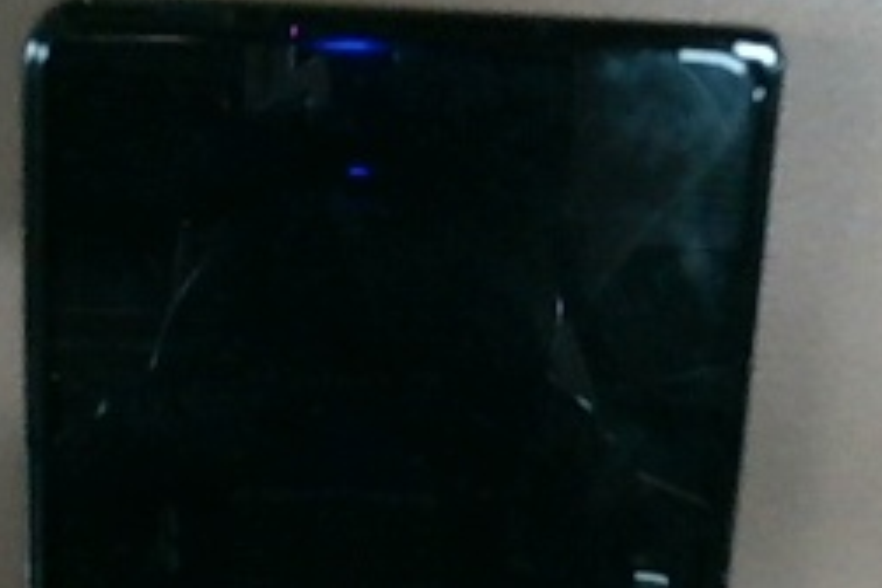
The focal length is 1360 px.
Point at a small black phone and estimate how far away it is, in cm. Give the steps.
Location: (397, 281)
Endpoints: (33, 533), (729, 533)
Size in pixels = 729 - 33 = 696 px
True size ≈ 6.7 cm
Distance from the camera = focal length × true size / size in pixels = 1360 × 6.7 / 696 = 13.1 cm
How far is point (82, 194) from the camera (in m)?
0.123
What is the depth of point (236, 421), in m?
0.127
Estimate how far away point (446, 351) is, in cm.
12.6
